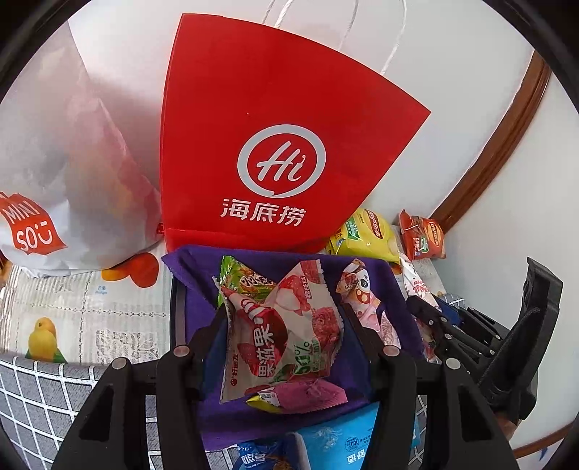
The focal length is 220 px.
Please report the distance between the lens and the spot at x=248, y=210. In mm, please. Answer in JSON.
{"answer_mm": 237}
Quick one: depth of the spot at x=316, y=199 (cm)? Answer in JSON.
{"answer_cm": 24.2}
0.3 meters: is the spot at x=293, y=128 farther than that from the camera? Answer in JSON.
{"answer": false}
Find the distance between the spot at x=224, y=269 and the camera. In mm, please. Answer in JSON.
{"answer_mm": 253}
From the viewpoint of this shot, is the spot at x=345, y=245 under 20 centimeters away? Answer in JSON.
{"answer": false}
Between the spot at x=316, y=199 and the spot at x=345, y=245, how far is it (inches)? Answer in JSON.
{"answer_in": 5.2}
